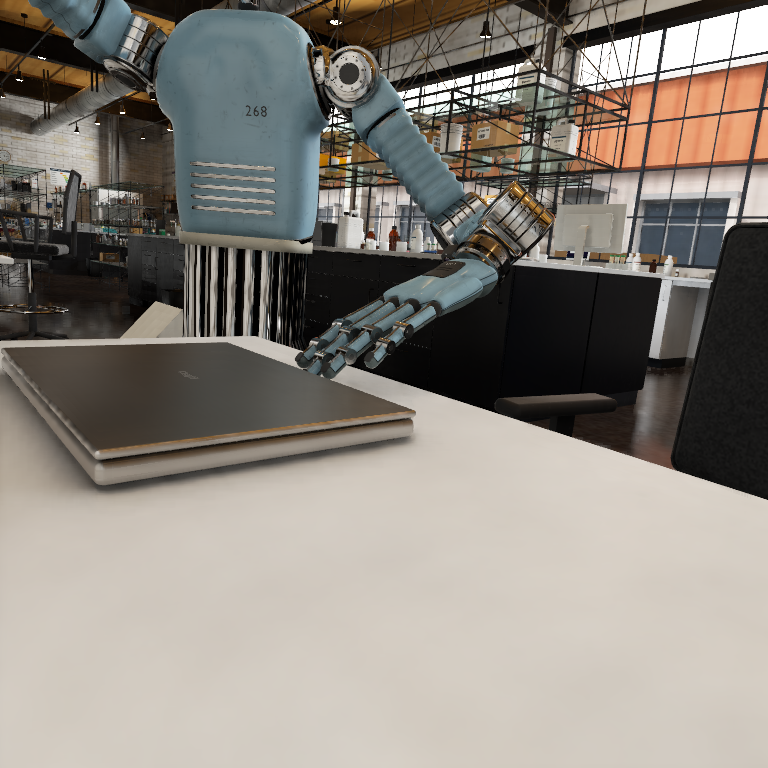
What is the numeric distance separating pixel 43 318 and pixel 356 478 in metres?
6.695

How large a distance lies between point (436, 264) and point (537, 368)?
0.857 meters

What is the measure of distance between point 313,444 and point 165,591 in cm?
17.4

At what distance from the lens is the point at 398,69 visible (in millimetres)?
9798

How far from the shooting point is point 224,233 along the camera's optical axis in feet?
3.498

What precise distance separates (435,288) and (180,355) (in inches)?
10.47

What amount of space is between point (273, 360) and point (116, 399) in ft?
0.684

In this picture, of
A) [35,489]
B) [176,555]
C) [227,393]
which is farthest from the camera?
[227,393]

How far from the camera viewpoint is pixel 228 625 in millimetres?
216

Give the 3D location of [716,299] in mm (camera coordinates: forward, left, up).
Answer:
(1004, -553, 140)

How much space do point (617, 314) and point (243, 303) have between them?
3.354 meters

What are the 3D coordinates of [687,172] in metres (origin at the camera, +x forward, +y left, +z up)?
(14.697, -7.381, 5.144)

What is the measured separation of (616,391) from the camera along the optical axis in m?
4.107

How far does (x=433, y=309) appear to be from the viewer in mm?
606

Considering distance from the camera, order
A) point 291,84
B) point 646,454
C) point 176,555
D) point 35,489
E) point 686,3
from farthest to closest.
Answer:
point 686,3 → point 646,454 → point 291,84 → point 35,489 → point 176,555

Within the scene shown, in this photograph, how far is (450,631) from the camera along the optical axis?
0.731 feet

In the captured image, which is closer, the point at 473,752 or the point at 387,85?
the point at 473,752

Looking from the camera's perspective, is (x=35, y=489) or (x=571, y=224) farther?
(x=571, y=224)

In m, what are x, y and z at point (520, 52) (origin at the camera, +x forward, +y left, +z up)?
(7.941, -1.794, 4.356)

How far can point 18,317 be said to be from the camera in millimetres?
6011

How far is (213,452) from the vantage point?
35.5 cm

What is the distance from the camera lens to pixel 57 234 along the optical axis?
12.211 meters

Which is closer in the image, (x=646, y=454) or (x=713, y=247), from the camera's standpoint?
(x=646, y=454)
